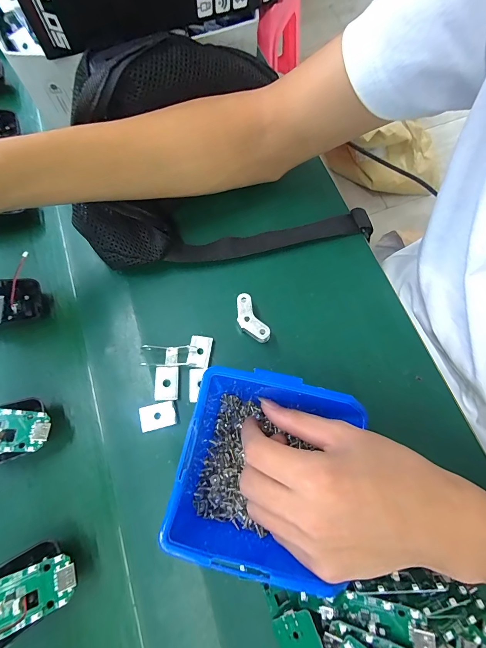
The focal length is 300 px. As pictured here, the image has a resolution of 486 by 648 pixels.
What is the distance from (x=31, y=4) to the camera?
0.231m

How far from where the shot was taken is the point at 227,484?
0.228m

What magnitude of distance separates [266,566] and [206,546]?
1.47 inches

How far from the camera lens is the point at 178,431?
0.834ft

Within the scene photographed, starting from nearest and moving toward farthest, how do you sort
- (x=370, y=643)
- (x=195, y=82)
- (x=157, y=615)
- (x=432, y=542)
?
(x=432, y=542) → (x=370, y=643) → (x=157, y=615) → (x=195, y=82)

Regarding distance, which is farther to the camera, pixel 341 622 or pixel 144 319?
pixel 144 319

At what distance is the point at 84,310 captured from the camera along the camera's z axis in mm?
301

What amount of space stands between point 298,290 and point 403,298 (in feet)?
0.565

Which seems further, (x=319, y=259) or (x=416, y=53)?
(x=319, y=259)

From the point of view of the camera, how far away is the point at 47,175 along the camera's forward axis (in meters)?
0.210

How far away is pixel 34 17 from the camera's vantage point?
0.781 ft

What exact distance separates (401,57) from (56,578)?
15.97 inches

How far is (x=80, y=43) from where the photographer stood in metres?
0.266

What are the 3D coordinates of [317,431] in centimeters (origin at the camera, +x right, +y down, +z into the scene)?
(5.1, 7.3, 20.5)

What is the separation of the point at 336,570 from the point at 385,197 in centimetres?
130.2

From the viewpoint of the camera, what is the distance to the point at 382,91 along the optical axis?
204 millimetres

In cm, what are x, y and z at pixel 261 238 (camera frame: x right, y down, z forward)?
(1.9, -8.9, 31.0)

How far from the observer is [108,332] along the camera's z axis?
288mm

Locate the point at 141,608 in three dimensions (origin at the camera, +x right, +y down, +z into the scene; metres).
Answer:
(-0.072, 0.204, 0.223)

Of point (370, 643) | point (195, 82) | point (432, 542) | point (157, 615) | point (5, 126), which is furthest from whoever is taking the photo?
point (5, 126)

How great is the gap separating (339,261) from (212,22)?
26.5 centimetres

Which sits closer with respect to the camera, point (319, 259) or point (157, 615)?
point (157, 615)

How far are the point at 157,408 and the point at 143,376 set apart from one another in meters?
0.034
